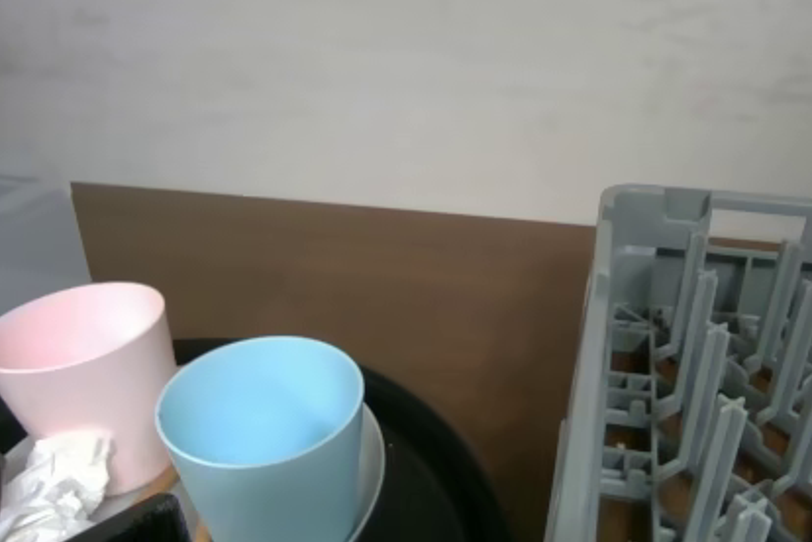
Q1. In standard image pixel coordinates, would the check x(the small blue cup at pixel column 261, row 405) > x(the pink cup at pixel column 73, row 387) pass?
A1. yes

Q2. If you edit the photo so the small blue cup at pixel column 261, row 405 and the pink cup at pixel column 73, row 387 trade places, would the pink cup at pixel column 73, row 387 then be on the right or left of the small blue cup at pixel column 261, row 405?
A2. right

